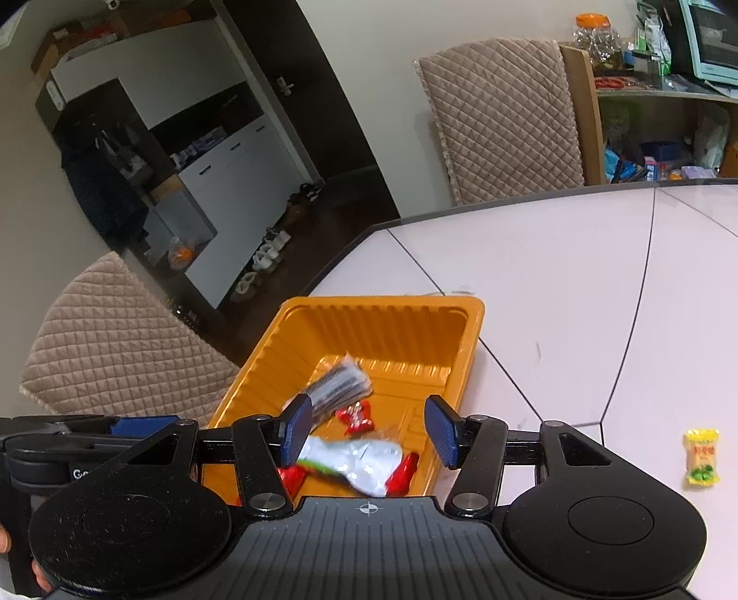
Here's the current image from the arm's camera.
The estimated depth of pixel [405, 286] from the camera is 418 mm.
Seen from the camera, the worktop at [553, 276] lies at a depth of 332 mm.
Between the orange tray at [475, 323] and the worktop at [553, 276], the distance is 154 mm.
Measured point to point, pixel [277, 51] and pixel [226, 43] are 467 mm apart.
